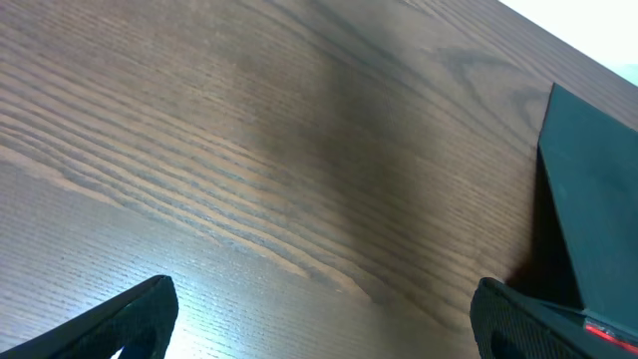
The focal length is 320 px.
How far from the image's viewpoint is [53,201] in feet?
0.764

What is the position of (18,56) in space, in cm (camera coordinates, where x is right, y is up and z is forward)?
(-22.5, 9.2, 23.8)

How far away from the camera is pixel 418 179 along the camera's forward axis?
1.015 feet

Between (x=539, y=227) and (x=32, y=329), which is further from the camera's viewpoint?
(x=539, y=227)

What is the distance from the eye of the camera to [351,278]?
28.2 centimetres

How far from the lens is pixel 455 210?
31.5 centimetres

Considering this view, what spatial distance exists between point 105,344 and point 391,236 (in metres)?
0.254

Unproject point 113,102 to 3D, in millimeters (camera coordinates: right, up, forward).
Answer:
(-163, 61, 250)

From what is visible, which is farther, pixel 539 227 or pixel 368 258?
pixel 539 227

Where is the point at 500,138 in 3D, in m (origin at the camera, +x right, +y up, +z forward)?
(0.189, 0.044, 0.339)

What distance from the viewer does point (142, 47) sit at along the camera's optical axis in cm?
26.0

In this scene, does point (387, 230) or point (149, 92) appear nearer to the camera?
point (149, 92)

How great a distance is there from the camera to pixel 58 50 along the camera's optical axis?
24.5 centimetres

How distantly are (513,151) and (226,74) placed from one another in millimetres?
299

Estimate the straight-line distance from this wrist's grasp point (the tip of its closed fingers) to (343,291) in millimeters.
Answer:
195

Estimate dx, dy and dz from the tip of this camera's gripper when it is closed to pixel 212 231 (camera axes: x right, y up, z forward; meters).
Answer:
(-0.086, -0.008, 0.163)

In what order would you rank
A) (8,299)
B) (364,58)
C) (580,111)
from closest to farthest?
(8,299) < (364,58) < (580,111)

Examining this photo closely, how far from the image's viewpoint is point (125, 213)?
9.60 inches

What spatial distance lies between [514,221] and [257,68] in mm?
296

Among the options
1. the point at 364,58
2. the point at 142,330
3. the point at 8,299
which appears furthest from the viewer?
the point at 364,58

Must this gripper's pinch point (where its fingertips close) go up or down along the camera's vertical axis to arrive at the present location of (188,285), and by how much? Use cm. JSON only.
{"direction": "down", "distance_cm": 4.8}

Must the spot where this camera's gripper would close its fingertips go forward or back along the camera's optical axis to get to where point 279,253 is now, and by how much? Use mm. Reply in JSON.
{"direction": "forward", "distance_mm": 174}

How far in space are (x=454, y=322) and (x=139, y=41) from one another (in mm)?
370

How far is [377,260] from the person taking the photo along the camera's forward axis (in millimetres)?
290

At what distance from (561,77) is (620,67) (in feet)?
0.288

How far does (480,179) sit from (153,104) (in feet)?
1.018

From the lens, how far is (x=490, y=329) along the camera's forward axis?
0.085 metres
